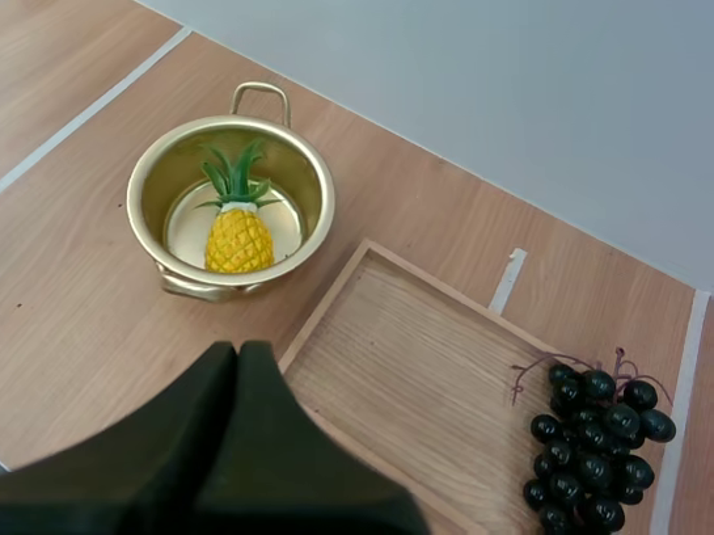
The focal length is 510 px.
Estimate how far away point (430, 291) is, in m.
0.440
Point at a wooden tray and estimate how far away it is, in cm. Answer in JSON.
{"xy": [397, 363], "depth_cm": 41.0}
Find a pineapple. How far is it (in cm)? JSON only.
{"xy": [240, 247], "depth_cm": 39.9}
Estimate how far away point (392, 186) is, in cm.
51.3
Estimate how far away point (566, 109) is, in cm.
42.1
